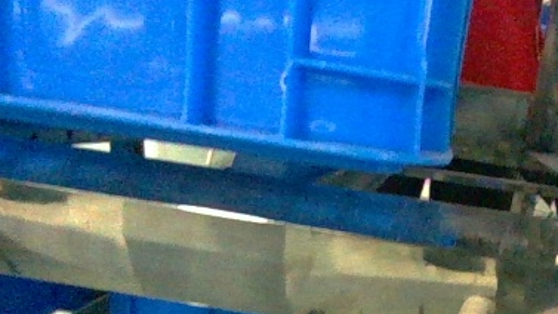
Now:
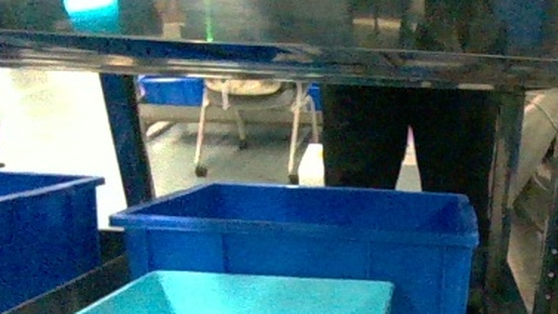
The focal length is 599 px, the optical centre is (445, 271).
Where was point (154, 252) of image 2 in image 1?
[137, 312]
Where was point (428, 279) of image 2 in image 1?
out of view
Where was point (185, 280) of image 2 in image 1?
out of view
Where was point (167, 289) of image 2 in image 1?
out of view
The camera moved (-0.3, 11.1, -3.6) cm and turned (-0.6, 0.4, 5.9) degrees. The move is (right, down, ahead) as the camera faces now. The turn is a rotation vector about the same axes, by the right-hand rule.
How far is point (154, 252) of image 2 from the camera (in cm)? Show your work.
In image 1: (137, 312)
Lens distortion: small
Corrected for the turn = (137, 312) rotated by (0.6, -0.4, -5.9) degrees = (138, 338)
Disparity in y = 338 − 252 = 86 px
Pixels from centre = 338 − 271 = 67 px
Depth = (focal length × move down − pixels from centre × move ahead) ÷ disparity = (599 × 11.1 − 67 × (-3.6)) ÷ 86 = (6648.9 − (-241.2)) ÷ 86 = 6890.1 ÷ 86 = 80.1 cm
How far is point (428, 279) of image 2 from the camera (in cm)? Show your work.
In image 1: out of view, so can't triangulate
Estimated depth ≈ 79.9 cm
